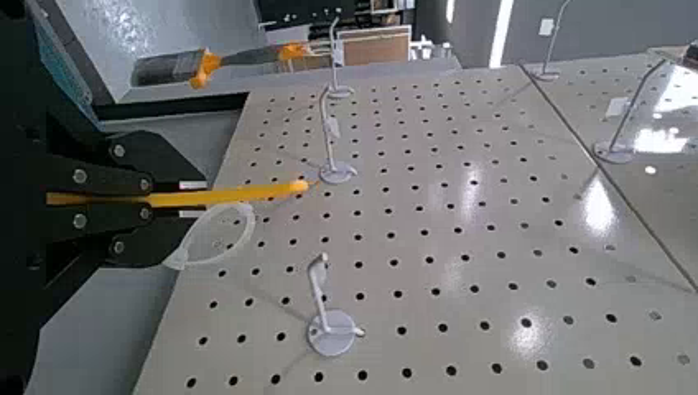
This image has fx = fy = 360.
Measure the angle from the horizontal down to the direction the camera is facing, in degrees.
approx. 44°
